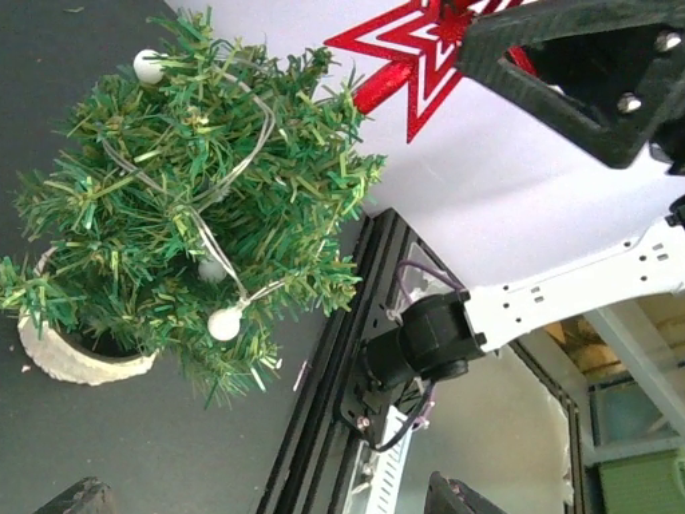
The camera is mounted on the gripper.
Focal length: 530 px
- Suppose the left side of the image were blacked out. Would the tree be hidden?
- Yes.
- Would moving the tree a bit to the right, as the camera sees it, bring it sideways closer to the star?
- Yes.
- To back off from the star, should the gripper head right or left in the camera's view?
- Left.
